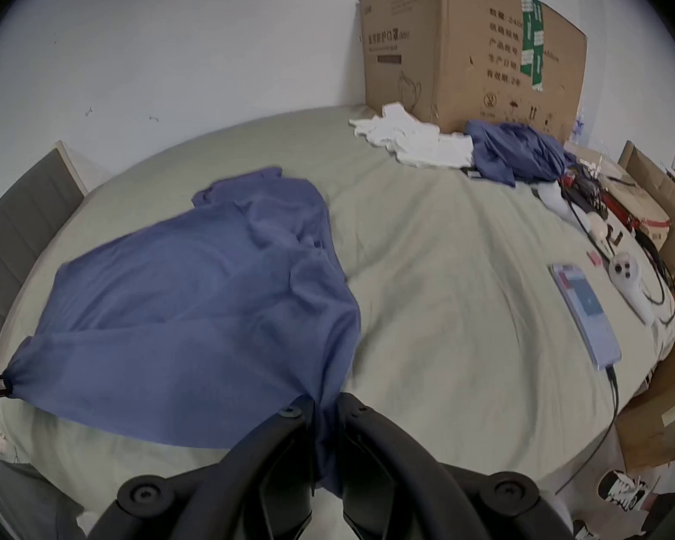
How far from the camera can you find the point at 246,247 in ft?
0.913

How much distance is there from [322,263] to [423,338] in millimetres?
113

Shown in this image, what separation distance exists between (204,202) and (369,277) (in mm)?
300

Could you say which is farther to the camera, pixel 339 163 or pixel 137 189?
pixel 137 189

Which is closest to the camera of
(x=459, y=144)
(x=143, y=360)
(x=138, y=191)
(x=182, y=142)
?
(x=143, y=360)

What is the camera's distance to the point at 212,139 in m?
0.742

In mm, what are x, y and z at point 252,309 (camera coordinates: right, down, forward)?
(-81, 37, 221)

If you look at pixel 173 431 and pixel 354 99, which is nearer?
pixel 173 431

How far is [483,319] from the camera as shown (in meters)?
0.203

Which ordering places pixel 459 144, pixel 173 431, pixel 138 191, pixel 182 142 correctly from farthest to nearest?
1. pixel 182 142
2. pixel 138 191
3. pixel 459 144
4. pixel 173 431

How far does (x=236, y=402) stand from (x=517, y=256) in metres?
0.347

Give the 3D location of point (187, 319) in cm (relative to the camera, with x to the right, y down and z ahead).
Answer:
(-15.7, 4.9, 21.9)

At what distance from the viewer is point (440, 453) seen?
13.3 centimetres

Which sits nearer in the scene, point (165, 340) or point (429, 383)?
point (429, 383)

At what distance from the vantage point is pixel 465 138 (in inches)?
15.86

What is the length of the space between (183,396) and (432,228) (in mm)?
330

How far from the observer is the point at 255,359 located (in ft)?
0.617

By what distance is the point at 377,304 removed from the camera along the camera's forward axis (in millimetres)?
225

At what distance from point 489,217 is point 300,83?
3.064 ft

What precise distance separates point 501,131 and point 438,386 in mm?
531

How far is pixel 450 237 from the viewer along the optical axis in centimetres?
28.1

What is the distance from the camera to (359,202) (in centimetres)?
33.9

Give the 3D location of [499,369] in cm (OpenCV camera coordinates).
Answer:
(14.3, 8.3, 17.0)
